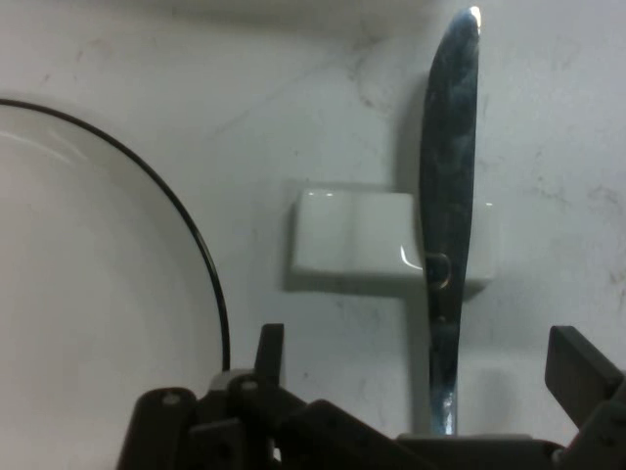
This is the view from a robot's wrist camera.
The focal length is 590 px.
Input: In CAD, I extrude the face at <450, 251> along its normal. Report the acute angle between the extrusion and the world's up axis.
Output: approximately 13°
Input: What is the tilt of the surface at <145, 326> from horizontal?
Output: approximately 0°
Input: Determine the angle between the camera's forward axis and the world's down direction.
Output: approximately 11°
